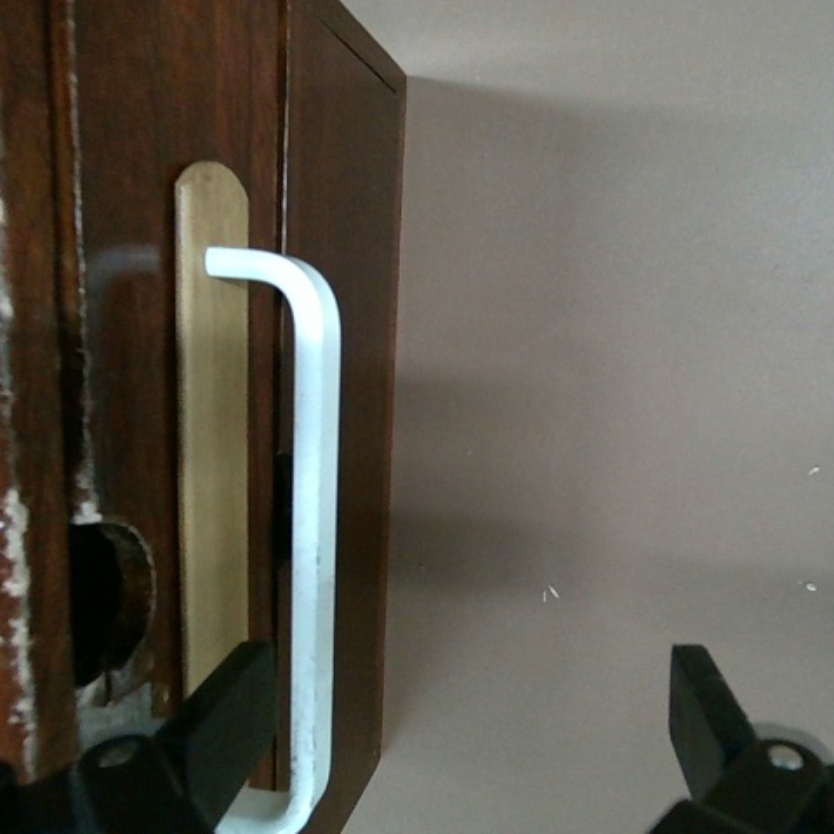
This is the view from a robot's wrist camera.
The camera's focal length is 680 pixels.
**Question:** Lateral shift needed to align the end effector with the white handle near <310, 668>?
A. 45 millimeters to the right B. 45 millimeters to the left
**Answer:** B

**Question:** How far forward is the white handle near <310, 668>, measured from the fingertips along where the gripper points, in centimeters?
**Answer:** 1.7 centimeters

